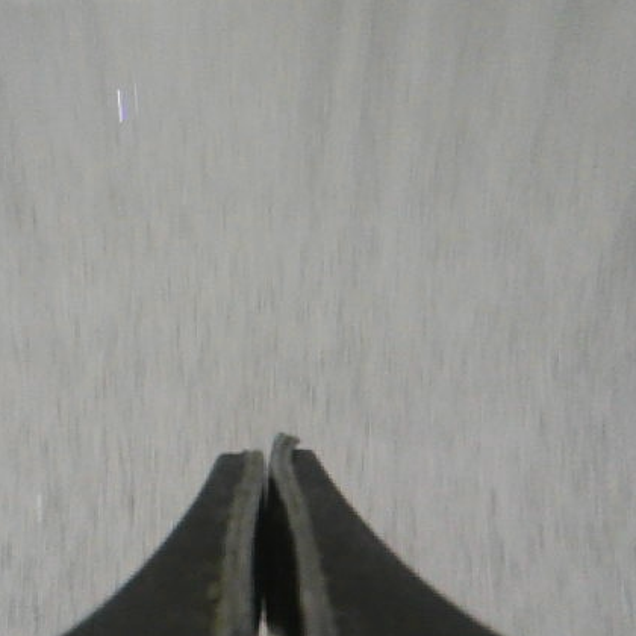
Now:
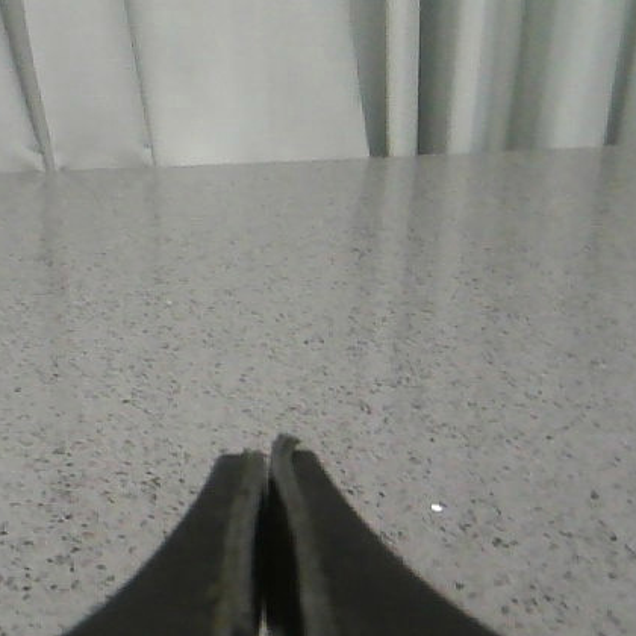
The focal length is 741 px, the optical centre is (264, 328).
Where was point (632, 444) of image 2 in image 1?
[528, 444]
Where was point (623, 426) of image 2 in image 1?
[524, 422]
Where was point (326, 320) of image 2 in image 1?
[276, 281]
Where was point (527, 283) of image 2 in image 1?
[466, 228]
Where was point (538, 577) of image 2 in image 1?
hidden
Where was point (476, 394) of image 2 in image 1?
[405, 383]
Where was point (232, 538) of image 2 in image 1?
on the gripper
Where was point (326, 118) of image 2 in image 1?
out of view
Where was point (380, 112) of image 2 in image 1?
out of view
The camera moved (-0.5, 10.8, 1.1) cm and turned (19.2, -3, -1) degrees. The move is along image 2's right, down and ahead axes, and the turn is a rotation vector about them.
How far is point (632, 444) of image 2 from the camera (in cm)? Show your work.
In image 1: (528, 444)
Lens distortion: small
With the camera's turn undone = (528, 444) rotated by (-19.2, 3, 1) degrees = (604, 736)
Shift in y = 736 - 444 = 292 px
Pixels from centre = 736 - 328 = 408 px
Depth = (focal length × move down - pixels from centre × move ahead) / shift = (741 × 10.8 - 408 × 1.1) / 292 = (8002.8 - 448.8) / 292 = 7554 / 292 = 25.9 cm
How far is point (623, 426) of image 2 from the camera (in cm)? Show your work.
In image 1: (524, 422)
Lens distortion: small
With the camera's turn undone = (524, 422) rotated by (-19.2, 3, 1) degrees = (596, 707)
Shift in y = 707 - 426 = 281 px
Pixels from centre = 707 - 328 = 379 px
Depth = (focal length × move down - pixels from centre × move ahead) / shift = (741 × 10.8 - 379 × 1.1) / 281 = (8002.8 - 416.9) / 281 = 7585.9 / 281 = 27.0 cm
